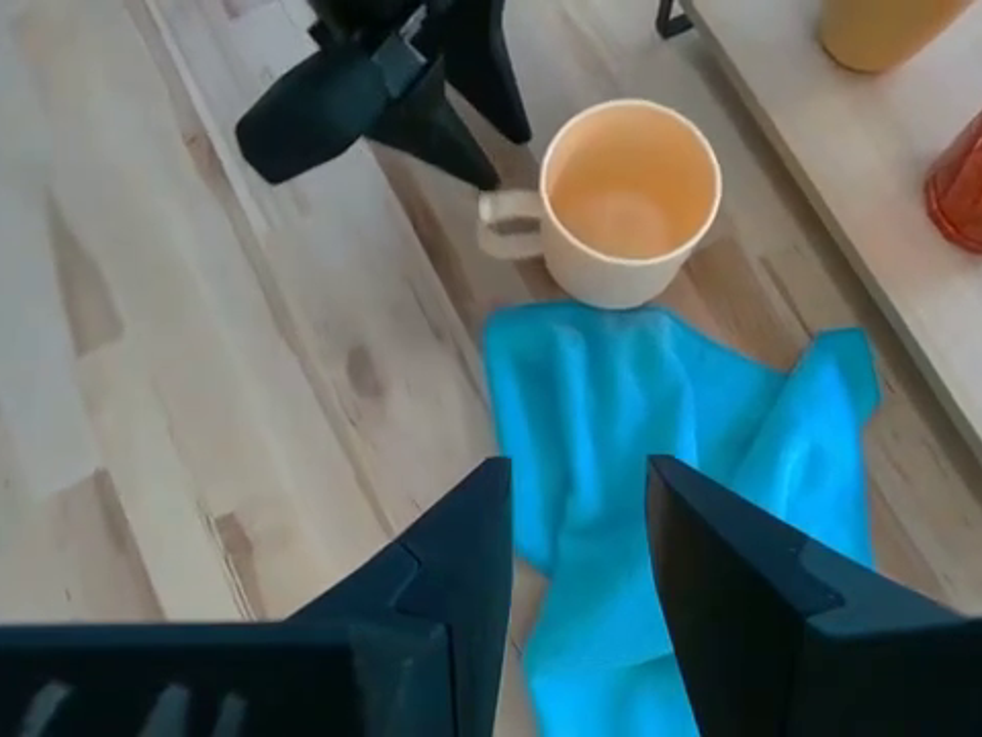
Input: If grasping right here misses the cup at (614, 222), should the retry be further to the right or left in the camera view?
Options: left | right
Output: right
Input: Looking through the wrist camera, on which side of the gripper would you not find the cup at (614, 222): left or right?
Options: right | left
Output: left
